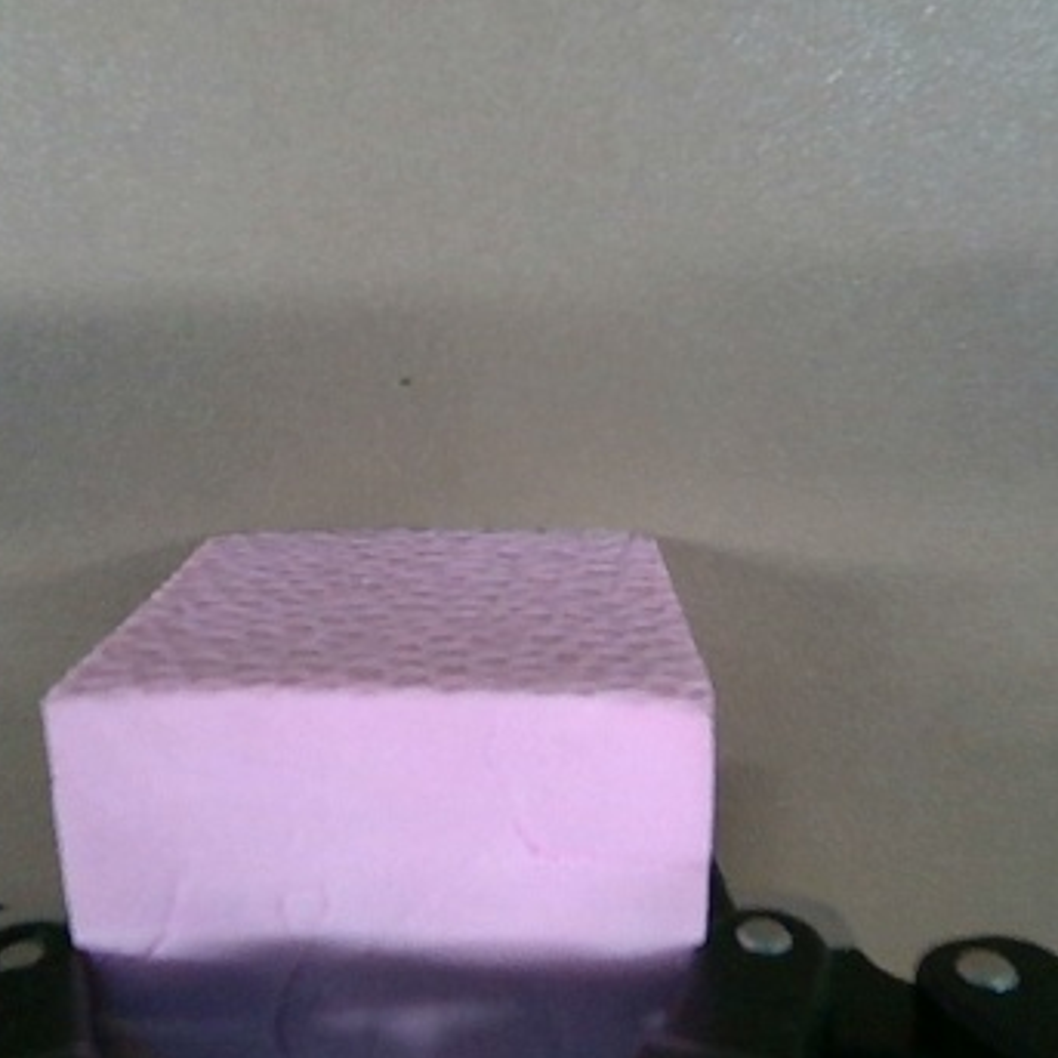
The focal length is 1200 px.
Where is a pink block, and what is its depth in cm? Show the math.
Pixel: (377, 741)
Endpoints: (47, 743), (710, 743)
Size in pixels = 710 - 47 = 663 px
True size ≈ 5.7 cm
Distance from the camera = focal length * true size / size in pixels = 1200 * 5.7 / 663 = 10.3 cm
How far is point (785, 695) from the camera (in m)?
0.17
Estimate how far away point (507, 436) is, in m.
0.16
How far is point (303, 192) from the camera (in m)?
0.16
